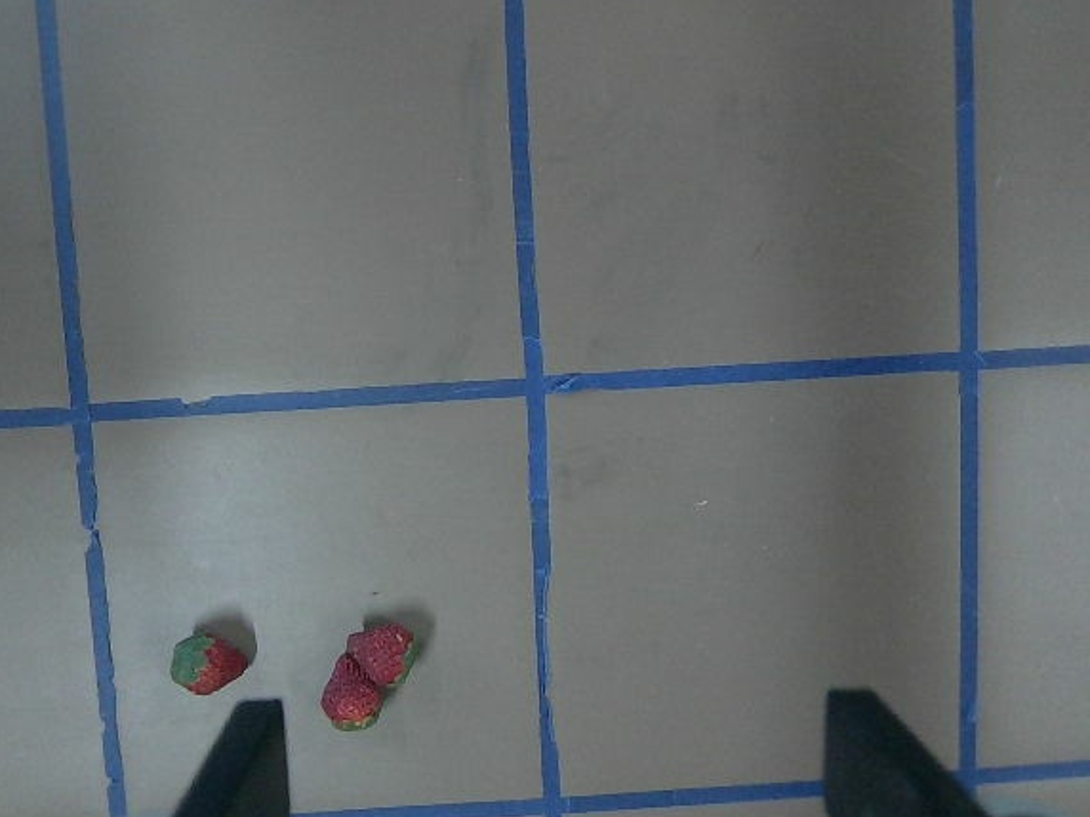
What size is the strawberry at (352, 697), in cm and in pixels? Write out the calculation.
Real span ~ 3.1 cm
Edges: (339, 728), (364, 673)
Span in pixels = sqrt((364 - 339)**2 + (728 - 673)**2) = 60 px
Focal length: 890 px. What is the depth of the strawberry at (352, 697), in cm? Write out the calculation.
Depth = focal length * real span / span in pixels = 890 * 3.1 / 60 = 46.0 cm
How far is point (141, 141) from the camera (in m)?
0.46
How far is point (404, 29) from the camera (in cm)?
46.1
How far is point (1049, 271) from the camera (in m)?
0.48
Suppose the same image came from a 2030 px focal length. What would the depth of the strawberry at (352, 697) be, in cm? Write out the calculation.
Depth = focal length * real span / span in pixels = 2030 * 3.1 / 60 = 104.9 cm
